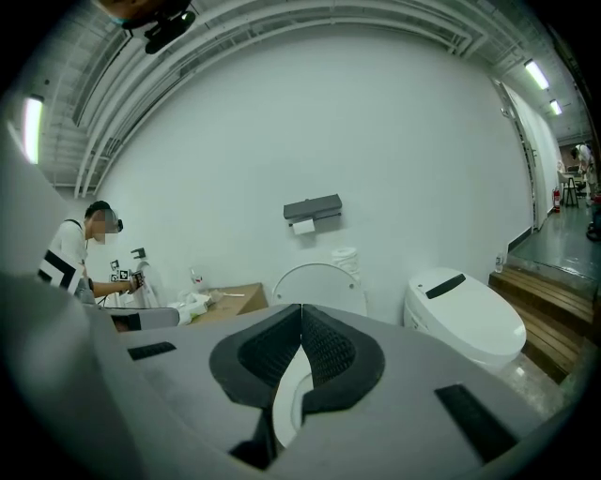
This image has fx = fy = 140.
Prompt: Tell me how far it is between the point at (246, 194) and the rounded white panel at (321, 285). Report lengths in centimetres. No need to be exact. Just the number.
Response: 64

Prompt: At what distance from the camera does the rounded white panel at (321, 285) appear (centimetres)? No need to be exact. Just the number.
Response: 50

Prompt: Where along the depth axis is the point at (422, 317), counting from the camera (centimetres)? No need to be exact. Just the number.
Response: 49

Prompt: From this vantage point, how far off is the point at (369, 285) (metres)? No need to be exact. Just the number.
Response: 0.77

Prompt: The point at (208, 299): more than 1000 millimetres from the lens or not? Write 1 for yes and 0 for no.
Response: 0

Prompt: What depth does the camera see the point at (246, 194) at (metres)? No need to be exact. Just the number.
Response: 0.77

